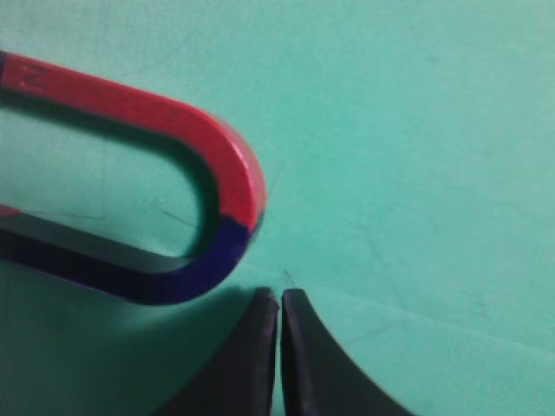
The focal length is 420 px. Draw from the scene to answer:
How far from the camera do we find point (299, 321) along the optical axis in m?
0.09

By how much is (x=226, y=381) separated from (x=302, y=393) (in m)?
0.01

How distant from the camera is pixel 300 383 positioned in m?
0.07

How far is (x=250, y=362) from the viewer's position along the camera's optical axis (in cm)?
7.8

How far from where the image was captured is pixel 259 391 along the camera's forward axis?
7.0 centimetres

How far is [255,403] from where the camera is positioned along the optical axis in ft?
0.21

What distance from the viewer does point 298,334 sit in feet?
0.29

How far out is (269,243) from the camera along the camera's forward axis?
12.6 centimetres

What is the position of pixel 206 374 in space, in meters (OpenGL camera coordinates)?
(-0.013, -0.031, -0.074)

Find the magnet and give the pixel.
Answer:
(200, 268)

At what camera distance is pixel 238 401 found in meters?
0.07

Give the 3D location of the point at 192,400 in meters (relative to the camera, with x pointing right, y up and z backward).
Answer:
(-0.013, -0.032, -0.065)
